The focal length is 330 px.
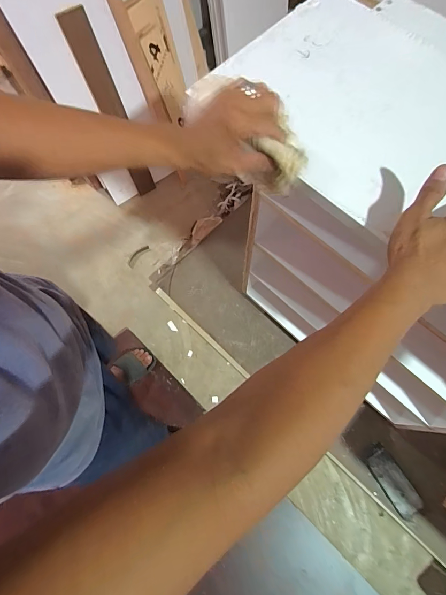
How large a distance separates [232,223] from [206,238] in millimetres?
133

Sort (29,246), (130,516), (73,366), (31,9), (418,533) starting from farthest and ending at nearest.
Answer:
(29,246), (418,533), (31,9), (73,366), (130,516)

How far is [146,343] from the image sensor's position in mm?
1412

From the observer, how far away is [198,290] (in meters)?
1.371

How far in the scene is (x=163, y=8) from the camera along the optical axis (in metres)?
1.296

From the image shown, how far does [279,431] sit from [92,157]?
33.8 cm

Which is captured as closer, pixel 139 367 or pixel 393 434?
pixel 393 434

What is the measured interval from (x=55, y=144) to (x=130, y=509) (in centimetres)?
35.2

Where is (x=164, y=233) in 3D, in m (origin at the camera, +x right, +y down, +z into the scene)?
(-0.276, -0.304, 1.579)

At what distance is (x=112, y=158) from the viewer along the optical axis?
37.3cm

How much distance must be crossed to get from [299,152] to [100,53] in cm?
113.1

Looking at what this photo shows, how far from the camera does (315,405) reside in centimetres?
23.0

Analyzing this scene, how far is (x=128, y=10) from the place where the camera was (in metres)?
1.181

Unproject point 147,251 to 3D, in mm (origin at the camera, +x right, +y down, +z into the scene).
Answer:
(-351, -213, 1549)

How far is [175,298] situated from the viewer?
1372 millimetres

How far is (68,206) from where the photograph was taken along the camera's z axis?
1660 mm

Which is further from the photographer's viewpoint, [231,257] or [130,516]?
[231,257]

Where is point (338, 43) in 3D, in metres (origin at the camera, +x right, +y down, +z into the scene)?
(0.160, -0.351, 0.459)

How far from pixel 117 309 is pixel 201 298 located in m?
0.387

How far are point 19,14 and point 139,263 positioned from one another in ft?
2.970

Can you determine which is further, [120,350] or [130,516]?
[120,350]

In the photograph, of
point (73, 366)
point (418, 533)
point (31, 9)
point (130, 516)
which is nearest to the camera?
point (130, 516)

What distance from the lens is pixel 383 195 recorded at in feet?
1.255
